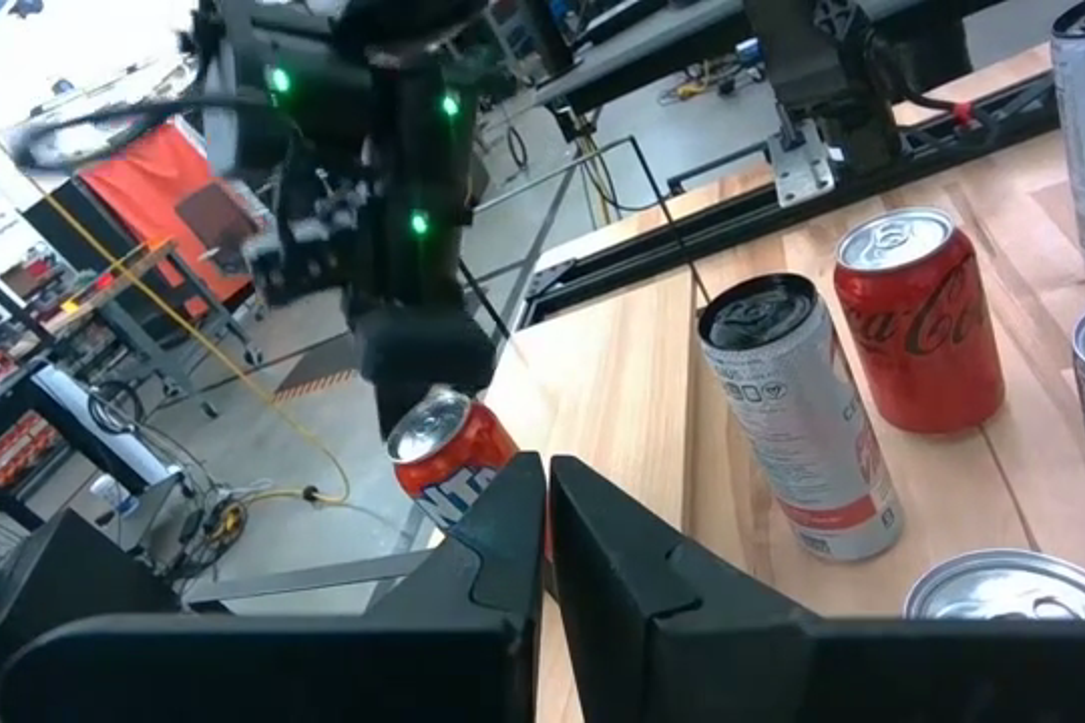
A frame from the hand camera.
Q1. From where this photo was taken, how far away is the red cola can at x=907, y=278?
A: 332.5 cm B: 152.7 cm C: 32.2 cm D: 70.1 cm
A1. C: 32.2 cm

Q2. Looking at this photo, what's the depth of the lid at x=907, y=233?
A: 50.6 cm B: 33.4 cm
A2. B: 33.4 cm

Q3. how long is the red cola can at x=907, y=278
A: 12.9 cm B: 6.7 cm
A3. A: 12.9 cm

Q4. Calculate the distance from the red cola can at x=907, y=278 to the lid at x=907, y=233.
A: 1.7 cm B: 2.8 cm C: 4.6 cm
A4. B: 2.8 cm

